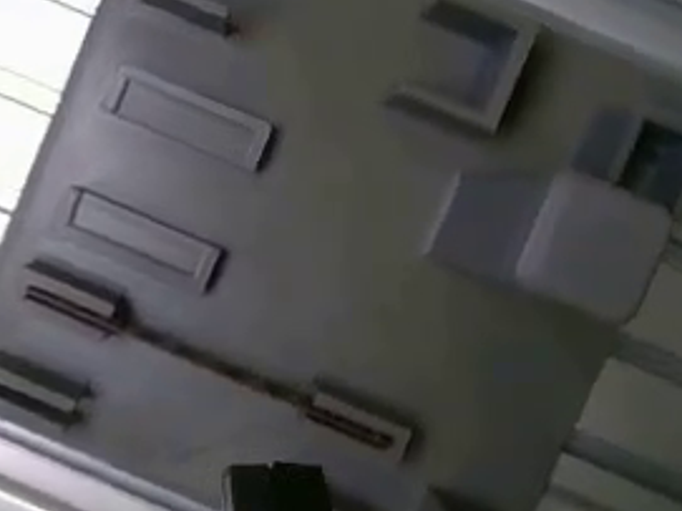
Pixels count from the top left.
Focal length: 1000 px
dist point (494, 137) to the grey fixture located at (393, 197)	1.6 inches
measured depth of the grey fixture located at (393, 197)	14.2 inches
point (106, 31) z distance from camera	13.6 inches
sensor-to-point (398, 351) distance	14.4 inches
point (195, 270) camera distance	13.7 inches
point (494, 137) distance from lens	14.3 inches
